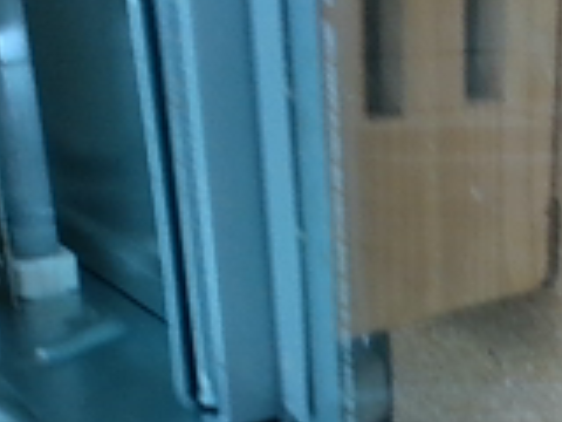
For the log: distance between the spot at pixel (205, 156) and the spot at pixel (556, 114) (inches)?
3.2 inches

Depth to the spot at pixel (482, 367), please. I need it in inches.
10.8 inches

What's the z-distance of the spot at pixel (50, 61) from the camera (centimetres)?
29.1 centimetres

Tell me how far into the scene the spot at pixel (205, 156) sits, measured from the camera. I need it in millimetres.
199 millimetres

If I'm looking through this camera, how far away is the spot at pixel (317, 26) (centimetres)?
19.7 centimetres

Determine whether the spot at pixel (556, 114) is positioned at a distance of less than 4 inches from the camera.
no

